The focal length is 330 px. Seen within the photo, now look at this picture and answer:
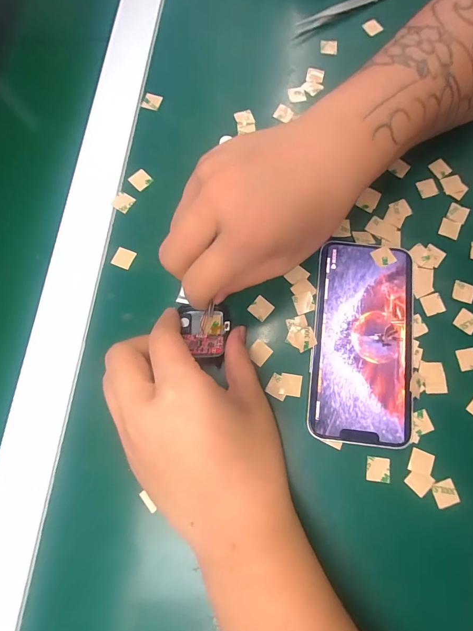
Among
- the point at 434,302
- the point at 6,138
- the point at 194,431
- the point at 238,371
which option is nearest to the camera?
the point at 194,431

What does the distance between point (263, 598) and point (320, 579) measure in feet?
0.11

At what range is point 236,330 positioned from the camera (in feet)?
0.77

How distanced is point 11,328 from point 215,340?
3.635ft

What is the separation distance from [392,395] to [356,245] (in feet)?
0.37

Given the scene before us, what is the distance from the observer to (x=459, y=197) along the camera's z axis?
0.848 feet

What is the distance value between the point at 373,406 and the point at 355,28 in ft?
1.15

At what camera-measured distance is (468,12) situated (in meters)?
0.20

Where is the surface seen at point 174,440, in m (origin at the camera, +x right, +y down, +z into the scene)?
(-0.029, 0.062, 0.165)

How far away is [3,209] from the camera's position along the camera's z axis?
102.4 centimetres

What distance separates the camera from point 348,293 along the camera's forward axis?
23.8cm

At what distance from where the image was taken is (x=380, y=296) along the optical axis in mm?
236

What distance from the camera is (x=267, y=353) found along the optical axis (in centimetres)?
24.1

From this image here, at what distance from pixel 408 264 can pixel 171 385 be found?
19.3 cm

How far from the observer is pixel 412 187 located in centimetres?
26.4

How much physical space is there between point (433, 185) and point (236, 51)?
305 millimetres

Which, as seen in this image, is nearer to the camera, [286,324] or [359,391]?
[359,391]

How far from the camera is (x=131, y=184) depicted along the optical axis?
28.5 centimetres

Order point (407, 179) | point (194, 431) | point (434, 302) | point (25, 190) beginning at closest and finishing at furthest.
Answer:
point (194, 431)
point (434, 302)
point (407, 179)
point (25, 190)

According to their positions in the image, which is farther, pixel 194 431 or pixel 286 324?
pixel 286 324

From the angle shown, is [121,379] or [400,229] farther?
[400,229]

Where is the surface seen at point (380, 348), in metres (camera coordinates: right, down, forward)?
(0.103, 0.024, 0.226)

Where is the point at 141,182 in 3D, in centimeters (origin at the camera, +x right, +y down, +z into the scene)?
(-7.6, -10.9, 28.5)
